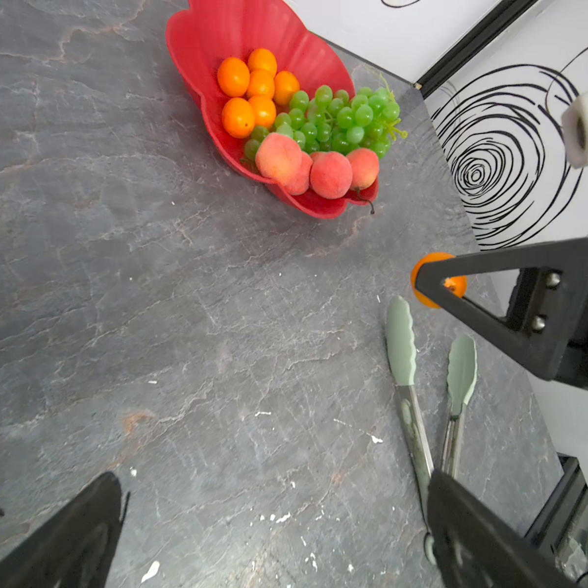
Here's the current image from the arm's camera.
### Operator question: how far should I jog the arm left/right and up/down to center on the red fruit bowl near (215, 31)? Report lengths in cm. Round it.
Before approaching the red fruit bowl, the arm must first move 6 cm to the left and 16 cm up.

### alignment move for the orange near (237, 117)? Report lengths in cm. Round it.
Getting the TCP in line with the orange near (237, 117) takes 3 cm to the left and 9 cm up.

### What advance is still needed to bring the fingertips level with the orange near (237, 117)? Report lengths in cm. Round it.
Measured along the approach axis, the fingertips are short of the orange near (237, 117) by 29 cm.

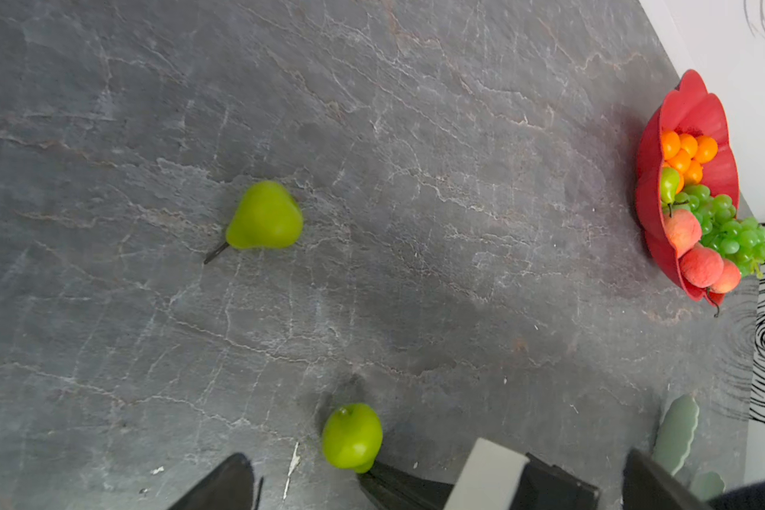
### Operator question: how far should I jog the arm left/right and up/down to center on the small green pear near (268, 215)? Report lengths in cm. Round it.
Before approaching the small green pear near (268, 215), the arm must first move 8 cm to the left and 2 cm up.

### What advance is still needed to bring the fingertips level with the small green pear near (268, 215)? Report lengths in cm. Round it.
Measured along the approach axis, the fingertips are short of the small green pear near (268, 215) by 10 cm.

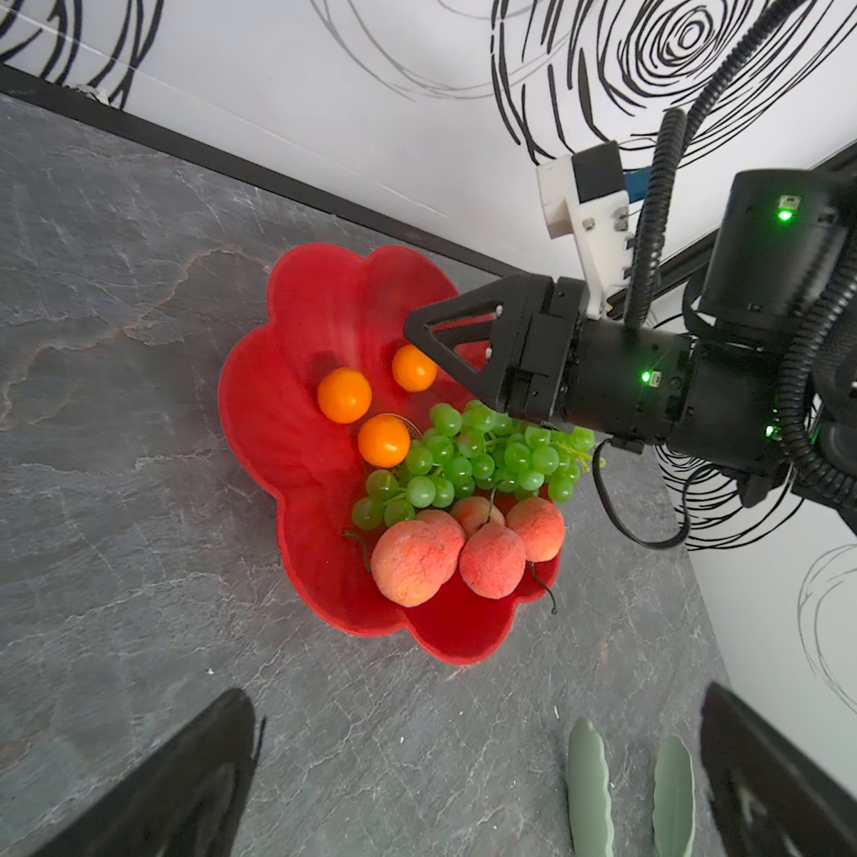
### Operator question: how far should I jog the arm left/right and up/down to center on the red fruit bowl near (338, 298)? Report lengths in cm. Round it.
Before approaching the red fruit bowl, the arm must first move 9 cm to the left and 2 cm up.

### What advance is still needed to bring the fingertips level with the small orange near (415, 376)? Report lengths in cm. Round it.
Measured along the approach axis, the fingertips are short of the small orange near (415, 376) by 26 cm.

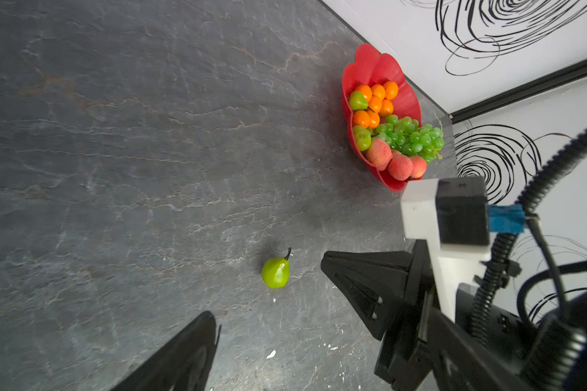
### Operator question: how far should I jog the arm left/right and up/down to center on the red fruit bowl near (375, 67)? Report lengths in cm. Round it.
Before approaching the red fruit bowl, the arm must first move 11 cm to the right and 9 cm up.

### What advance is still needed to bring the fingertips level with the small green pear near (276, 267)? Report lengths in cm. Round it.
Measured along the approach axis, the fingertips are short of the small green pear near (276, 267) by 13 cm.

